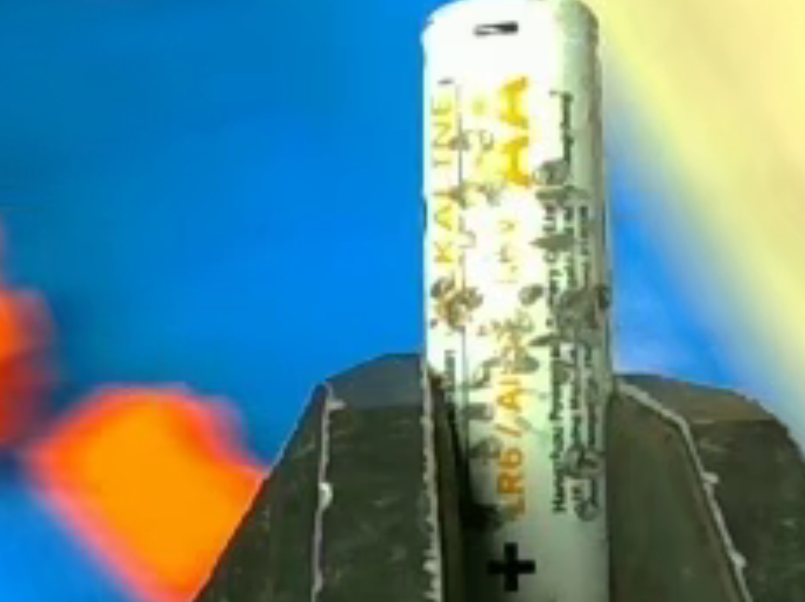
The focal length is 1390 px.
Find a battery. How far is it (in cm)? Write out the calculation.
Location: (519, 295)
Edges: (425, 315), (610, 315)
Size in the image = 610 - 425 = 185 px
Real size ≈ 1.4 cm
Depth = focal length × real size / size in the image = 1390 × 1.4 / 185 = 10.5 cm
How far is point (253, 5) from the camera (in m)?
0.263
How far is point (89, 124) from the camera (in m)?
0.246
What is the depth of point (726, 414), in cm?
8.8
